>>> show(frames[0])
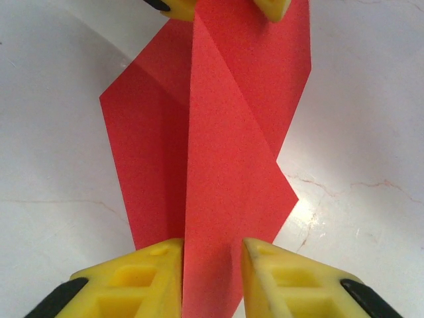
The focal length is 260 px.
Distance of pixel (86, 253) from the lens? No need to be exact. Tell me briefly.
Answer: The camera is 4 inches from pixel (86, 253).
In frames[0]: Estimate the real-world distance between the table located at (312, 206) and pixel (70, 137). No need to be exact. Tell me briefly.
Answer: Roughly 5 inches in a straight line.
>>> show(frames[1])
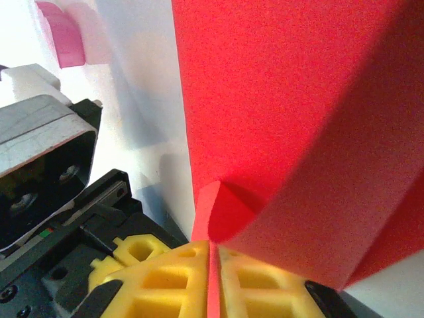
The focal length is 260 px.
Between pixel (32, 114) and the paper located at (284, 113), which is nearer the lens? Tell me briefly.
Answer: The nearer one is the paper located at (284, 113).
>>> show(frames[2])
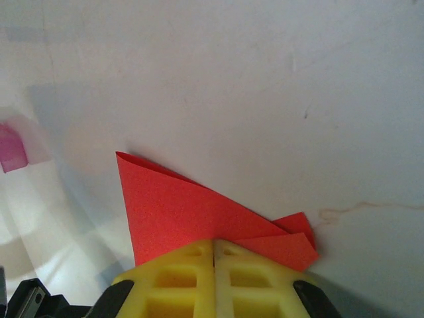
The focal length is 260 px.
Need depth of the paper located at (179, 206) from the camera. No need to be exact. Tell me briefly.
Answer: 4 inches, roughly.
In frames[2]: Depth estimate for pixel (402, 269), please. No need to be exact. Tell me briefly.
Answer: That's 2 inches.
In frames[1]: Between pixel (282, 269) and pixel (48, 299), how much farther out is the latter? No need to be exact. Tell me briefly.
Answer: Just about 2 inches.
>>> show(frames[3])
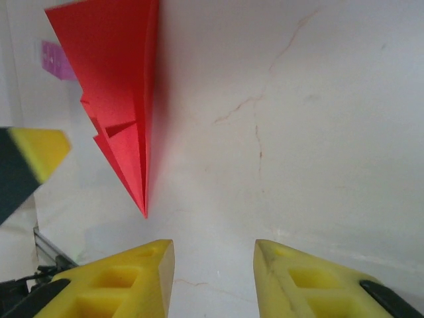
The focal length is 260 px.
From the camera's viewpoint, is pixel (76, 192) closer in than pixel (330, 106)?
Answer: no
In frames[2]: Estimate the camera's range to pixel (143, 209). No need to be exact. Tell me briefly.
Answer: Estimated at 5 inches.
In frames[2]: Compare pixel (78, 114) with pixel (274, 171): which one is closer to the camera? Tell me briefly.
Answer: Going with pixel (274, 171).
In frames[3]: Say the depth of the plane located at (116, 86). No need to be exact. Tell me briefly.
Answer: Approximately 8 inches.
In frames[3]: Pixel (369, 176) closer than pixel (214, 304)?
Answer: yes
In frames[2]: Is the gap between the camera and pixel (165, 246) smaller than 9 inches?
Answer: yes
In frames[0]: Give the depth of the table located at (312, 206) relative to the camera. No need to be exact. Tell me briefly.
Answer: 6 inches from the camera.
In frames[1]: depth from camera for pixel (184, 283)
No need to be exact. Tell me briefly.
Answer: I'd estimate 3 inches.
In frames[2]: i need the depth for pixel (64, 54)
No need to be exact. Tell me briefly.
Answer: Depth: 5 inches.
